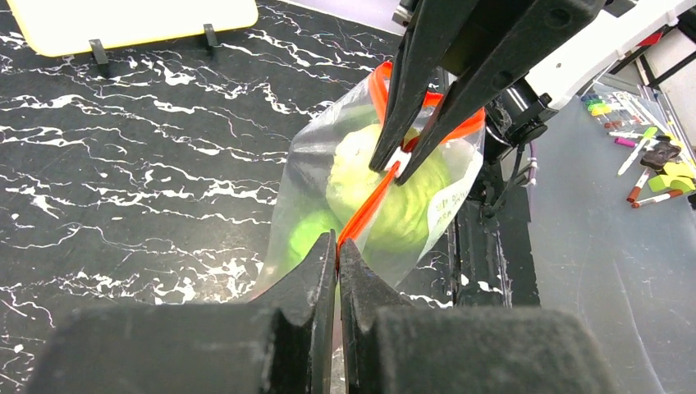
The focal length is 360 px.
**Is the surface at (635, 190) at a shallower depth than the surface at (41, 313)?**
no

**Find which of the surface at (238, 162) and the surface at (304, 93) lies farther from the camera.**
the surface at (304, 93)

**How far back from the lens is the surface at (232, 248) (inches)? A rough figure will do.**
around 16 inches

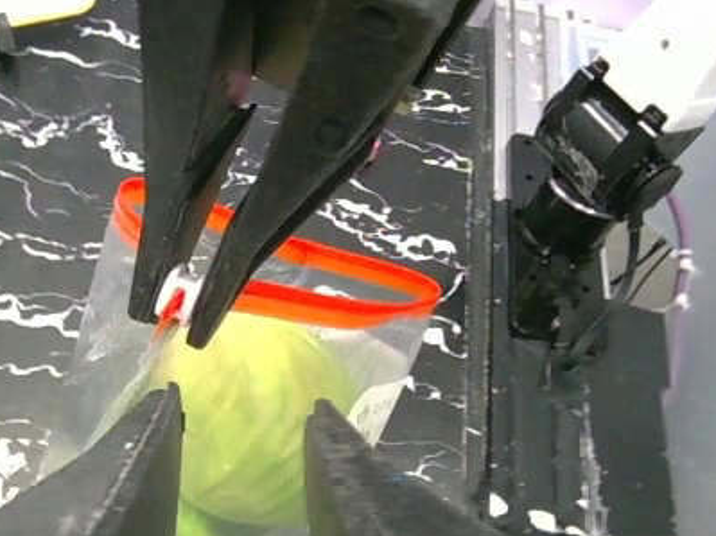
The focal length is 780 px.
**Is the surface at (9, 94) at a shallower depth than the surface at (497, 456)?**
no

**Find which of the surface at (79, 302) and the surface at (81, 76) lies farther from the camera.**
the surface at (81, 76)

**How far back from the lens is the surface at (585, 194) (inches)? A rough figure will do.**
around 21 inches

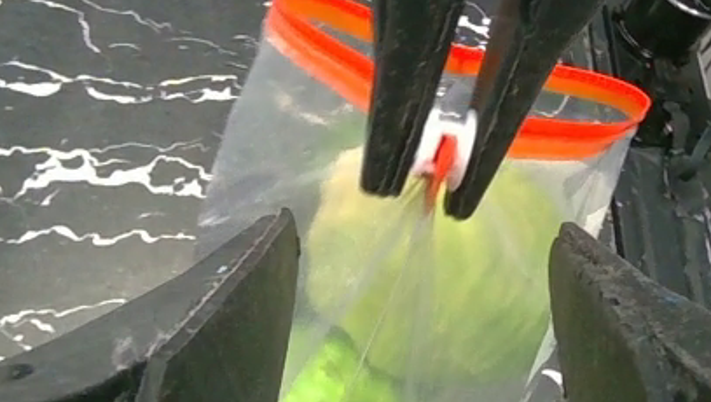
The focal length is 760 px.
**Is the surface at (88, 21) at a shallower depth than the surface at (229, 345)?**
no

**Find which of the surface at (689, 268) and the surface at (187, 278) lies farther from the camera.**
the surface at (689, 268)

**How far back from the lens is the surface at (210, 23) (inches)? A rough figure will do.**
around 19 inches

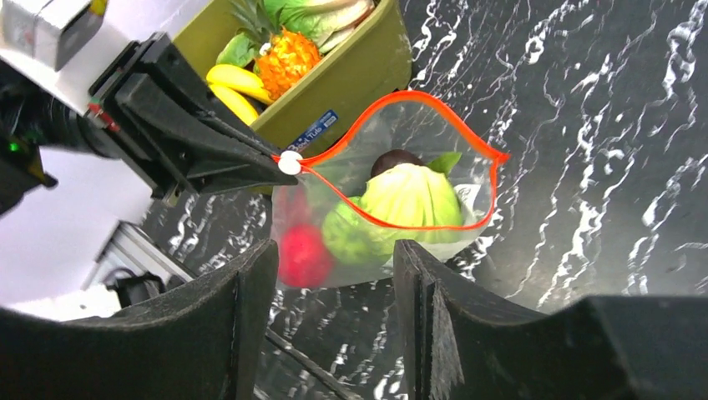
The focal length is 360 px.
**Is the surface at (456, 209) at a shallower depth than the surface at (528, 56)?**
yes

**Find which of the surface at (28, 18) and the surface at (421, 82) lies farther from the camera.**
the surface at (421, 82)

**How far back from the lens is the surface at (260, 26) (inches)? A rough figure will do.**
around 20 inches

